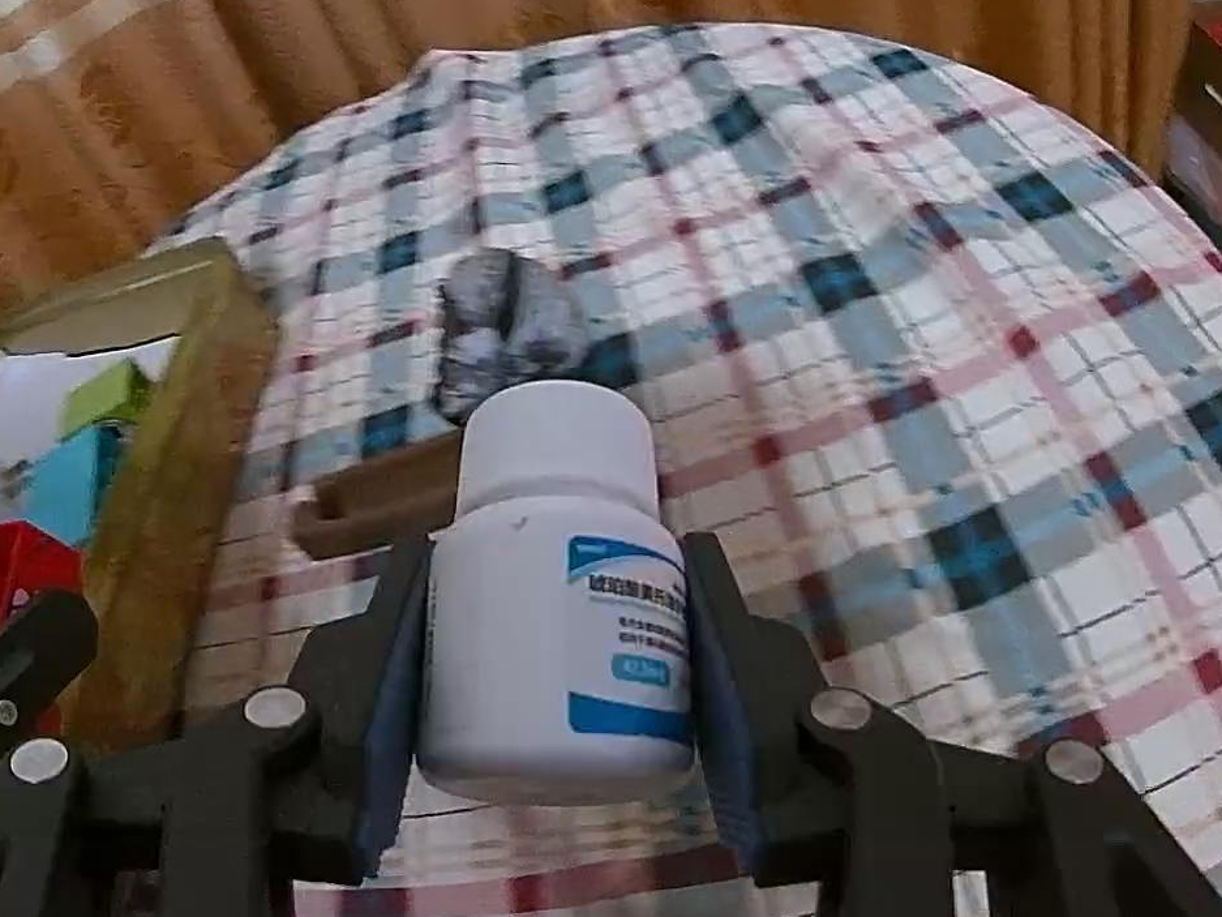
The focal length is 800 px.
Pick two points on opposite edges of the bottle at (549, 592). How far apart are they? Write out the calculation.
Real span ≈ 3.3 cm
Edge pixels: (429, 592), (686, 592)
Span in the image = 686 − 429 = 257 px
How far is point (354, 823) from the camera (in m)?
0.065
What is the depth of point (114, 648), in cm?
20.2
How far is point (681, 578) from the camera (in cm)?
10.2
